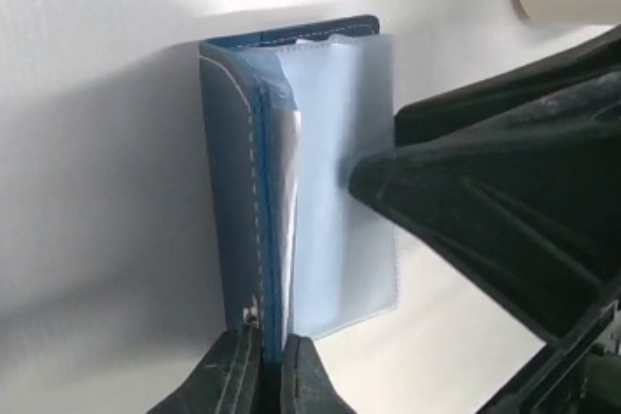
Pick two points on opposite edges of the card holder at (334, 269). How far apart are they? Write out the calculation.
Real span ≈ 10.0 cm
Edge pixels: (291, 29), (324, 335)
Span in the image = sqrt((324 - 291)^2 + (335 - 29)^2) = 308 px
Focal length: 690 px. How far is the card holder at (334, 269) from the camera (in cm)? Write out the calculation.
Distance from the camera = focal length * real span / span in the image = 690 * 10.0 / 308 = 22.4 cm
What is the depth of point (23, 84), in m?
0.159
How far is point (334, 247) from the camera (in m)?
0.228
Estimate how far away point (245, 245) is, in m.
0.191
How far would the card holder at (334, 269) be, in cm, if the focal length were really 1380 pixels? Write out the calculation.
Distance from the camera = focal length * real span / span in the image = 1380 * 10.0 / 308 = 44.8 cm
